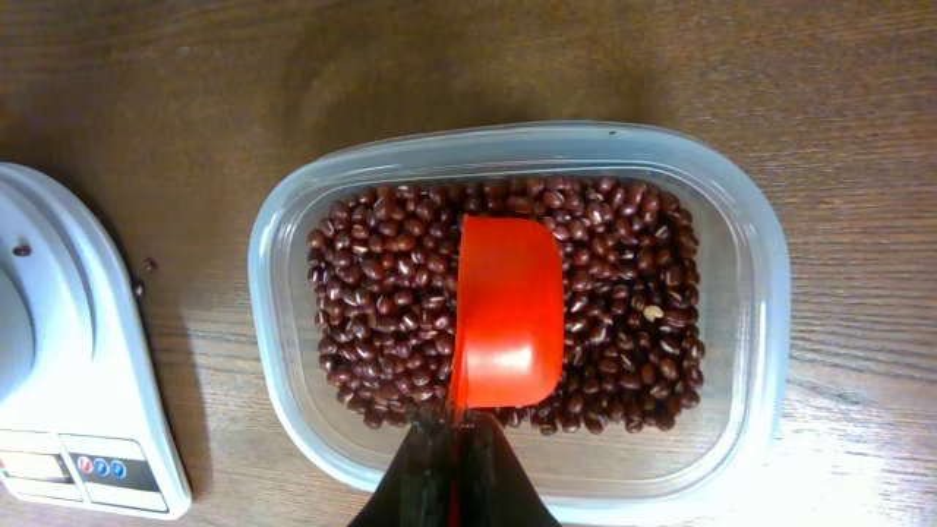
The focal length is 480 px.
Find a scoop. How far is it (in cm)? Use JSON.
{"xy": [508, 321], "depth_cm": 12.3}
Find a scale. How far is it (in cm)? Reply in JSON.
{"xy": [90, 456], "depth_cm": 29.0}
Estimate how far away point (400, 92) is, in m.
0.209
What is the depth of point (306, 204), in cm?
15.6
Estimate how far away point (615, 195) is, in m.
0.148
